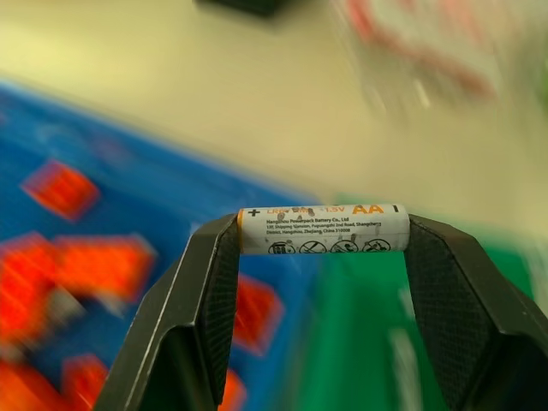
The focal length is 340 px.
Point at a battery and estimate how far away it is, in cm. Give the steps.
Pixel: (323, 229)
Edges: (241, 231), (410, 226)
Span in the image = √((410 - 241)² + (231 - 226)²) = 169 px
Physical span ≈ 4.6 cm
Distance = focal length × physical span / span in the image = 340 × 4.6 / 169 = 9.3 cm
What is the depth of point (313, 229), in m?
0.09
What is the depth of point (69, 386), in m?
0.17
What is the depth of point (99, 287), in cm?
19.8
